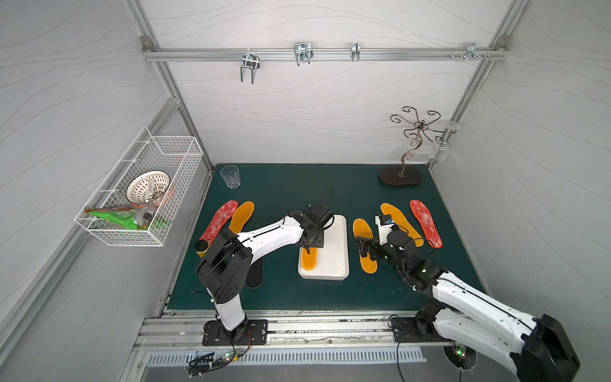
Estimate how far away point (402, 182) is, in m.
1.164
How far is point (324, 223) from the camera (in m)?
0.726
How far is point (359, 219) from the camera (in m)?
1.020
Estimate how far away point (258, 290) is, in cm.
84.1
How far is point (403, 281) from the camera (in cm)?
61.5
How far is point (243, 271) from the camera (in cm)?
46.2
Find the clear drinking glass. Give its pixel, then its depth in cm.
(230, 173), 115.9 cm
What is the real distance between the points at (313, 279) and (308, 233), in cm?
31.6
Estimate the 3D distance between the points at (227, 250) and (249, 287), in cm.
38.2
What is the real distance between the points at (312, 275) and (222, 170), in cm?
64.1
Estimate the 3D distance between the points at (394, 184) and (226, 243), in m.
0.896
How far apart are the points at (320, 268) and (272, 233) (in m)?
0.413
